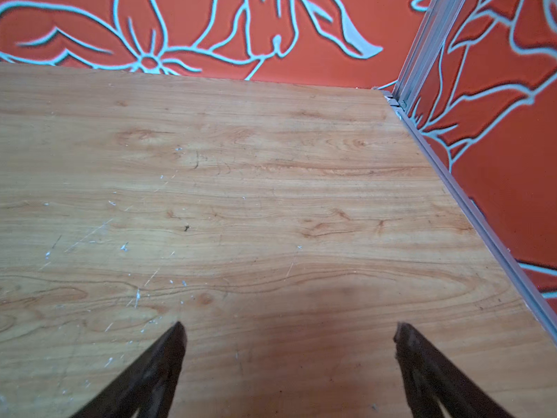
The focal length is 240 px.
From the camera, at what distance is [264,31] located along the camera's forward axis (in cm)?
37.2

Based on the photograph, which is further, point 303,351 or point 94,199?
point 94,199

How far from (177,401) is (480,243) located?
28.0 centimetres

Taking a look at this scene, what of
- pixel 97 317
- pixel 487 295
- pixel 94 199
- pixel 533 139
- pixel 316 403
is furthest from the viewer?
pixel 533 139

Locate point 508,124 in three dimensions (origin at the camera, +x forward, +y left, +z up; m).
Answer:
(0.274, -0.287, 0.098)

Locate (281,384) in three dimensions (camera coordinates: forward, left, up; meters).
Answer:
(0.148, -0.003, -0.101)

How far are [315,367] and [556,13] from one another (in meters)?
0.399

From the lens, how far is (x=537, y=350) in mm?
168

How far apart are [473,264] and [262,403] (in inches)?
8.20

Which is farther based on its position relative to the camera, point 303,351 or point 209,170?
point 209,170

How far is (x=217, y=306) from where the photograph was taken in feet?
0.567

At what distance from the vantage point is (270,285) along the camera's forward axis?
0.606ft

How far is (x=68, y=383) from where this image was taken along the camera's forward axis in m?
0.143

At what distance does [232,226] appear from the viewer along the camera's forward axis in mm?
215

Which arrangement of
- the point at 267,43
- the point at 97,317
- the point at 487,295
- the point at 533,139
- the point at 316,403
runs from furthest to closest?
the point at 267,43 → the point at 533,139 → the point at 487,295 → the point at 97,317 → the point at 316,403

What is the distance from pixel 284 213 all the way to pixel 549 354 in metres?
0.226

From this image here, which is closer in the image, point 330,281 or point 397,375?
point 397,375

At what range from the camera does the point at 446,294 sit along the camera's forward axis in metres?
0.189

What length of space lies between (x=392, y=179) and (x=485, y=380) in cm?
18.3

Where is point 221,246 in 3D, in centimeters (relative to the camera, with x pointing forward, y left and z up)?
(20.2, 4.7, -2.9)

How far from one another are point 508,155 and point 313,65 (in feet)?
1.041

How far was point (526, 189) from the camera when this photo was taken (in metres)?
0.258

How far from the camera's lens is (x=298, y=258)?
0.200m
